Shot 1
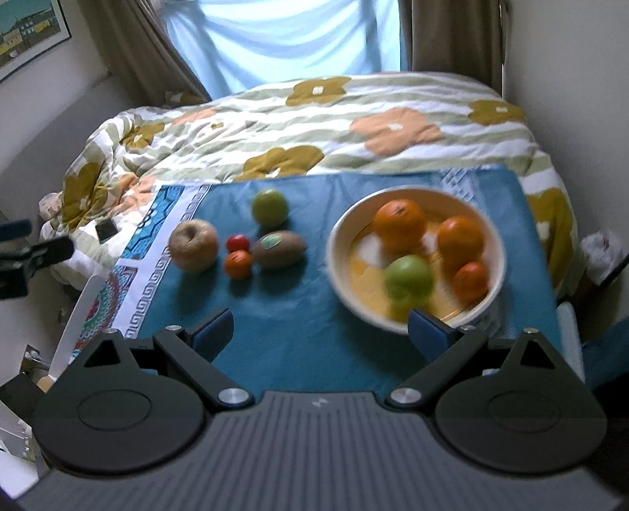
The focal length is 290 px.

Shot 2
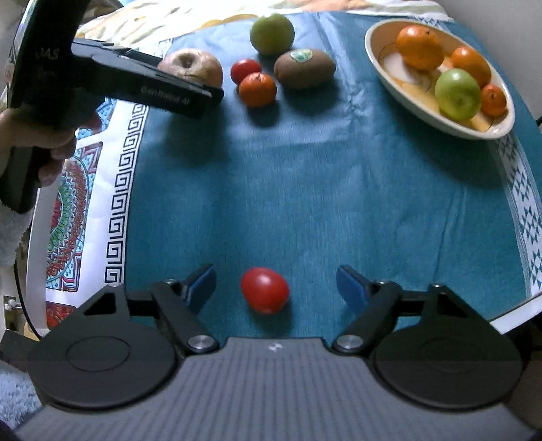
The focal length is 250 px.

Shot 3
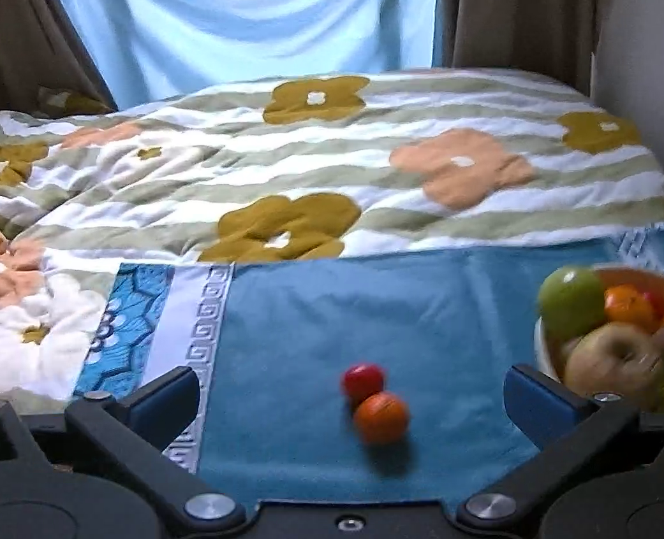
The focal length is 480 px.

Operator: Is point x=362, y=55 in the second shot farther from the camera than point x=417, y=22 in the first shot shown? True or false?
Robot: false
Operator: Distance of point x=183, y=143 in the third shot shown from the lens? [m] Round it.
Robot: 1.11
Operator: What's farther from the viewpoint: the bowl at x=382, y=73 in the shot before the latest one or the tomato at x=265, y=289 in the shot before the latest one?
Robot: bowl
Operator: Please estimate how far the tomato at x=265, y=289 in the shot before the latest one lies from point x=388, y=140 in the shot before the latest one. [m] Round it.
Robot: 0.17
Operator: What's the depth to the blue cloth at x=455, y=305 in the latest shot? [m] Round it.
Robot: 0.42
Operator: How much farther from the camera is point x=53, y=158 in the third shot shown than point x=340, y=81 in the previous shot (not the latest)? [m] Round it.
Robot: 0.83
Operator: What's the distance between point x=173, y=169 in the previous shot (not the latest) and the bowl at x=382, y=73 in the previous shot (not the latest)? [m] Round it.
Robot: 0.23
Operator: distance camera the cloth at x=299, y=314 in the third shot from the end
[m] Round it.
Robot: 0.32
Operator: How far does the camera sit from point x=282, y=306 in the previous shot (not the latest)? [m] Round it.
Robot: 0.17
